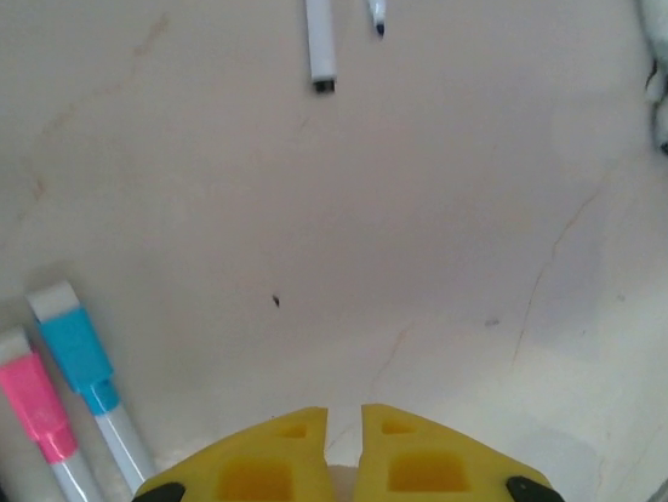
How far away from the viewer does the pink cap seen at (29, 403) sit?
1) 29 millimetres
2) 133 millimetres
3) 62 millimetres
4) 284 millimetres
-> 2)
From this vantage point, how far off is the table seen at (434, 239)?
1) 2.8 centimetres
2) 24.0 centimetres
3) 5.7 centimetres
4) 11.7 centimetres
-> 2)
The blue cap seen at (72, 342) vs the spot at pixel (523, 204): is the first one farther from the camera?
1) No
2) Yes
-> 1)
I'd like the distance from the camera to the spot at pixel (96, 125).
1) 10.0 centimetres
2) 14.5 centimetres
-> 2)
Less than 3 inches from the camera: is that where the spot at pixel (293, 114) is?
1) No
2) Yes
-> 1)
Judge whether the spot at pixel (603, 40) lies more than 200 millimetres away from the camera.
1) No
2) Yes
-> 2)
